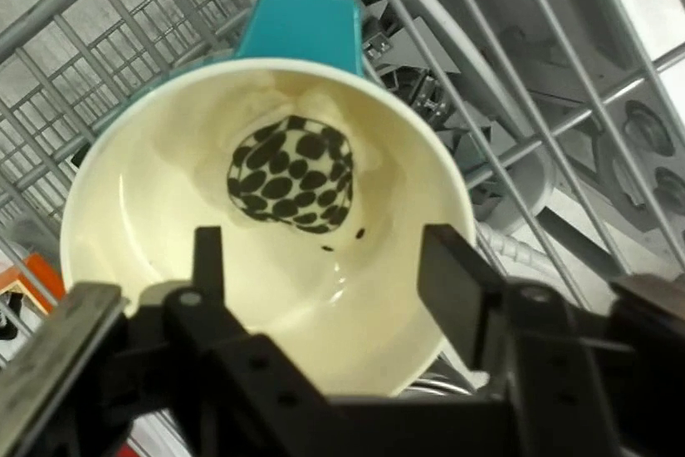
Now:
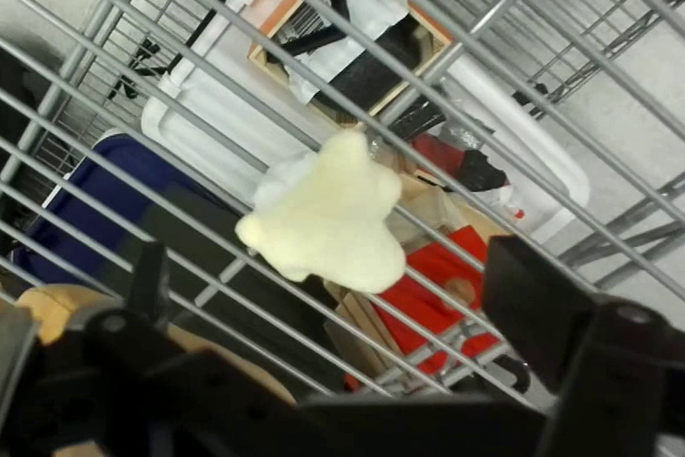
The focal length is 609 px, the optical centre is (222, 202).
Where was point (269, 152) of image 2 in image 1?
out of view
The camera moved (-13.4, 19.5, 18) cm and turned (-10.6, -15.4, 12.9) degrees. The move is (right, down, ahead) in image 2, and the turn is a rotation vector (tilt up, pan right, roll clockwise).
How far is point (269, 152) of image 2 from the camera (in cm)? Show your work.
Match in image 1: out of view, so can't triangulate
Depth ≈ 69.0 cm
